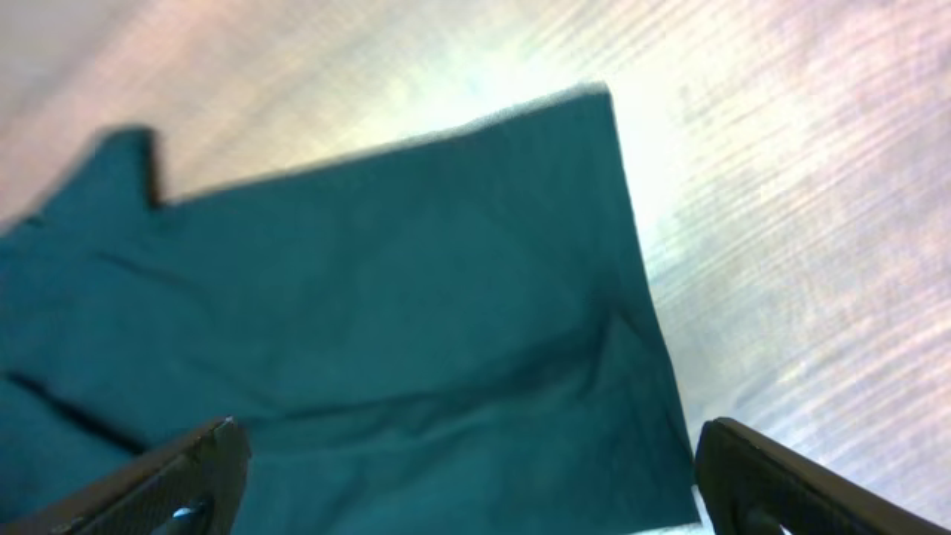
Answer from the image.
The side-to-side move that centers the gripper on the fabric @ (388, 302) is 6cm to the left.
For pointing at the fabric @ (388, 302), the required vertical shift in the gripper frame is down.
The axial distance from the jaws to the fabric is 24cm.
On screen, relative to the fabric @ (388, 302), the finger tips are lower.
